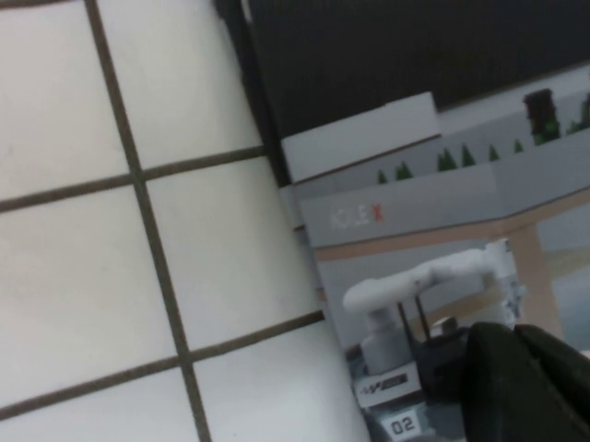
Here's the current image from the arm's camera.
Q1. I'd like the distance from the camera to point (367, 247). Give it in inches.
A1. Roughly 6.8 inches from the viewpoint.

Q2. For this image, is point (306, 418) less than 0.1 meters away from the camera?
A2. No.

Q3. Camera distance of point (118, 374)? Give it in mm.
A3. Depth: 153 millimeters.

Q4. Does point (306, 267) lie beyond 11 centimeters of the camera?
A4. Yes.

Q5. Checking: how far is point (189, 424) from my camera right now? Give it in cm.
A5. Looks like 15.8 centimeters.

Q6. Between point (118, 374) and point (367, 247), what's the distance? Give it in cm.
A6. Looks like 8.1 centimeters.

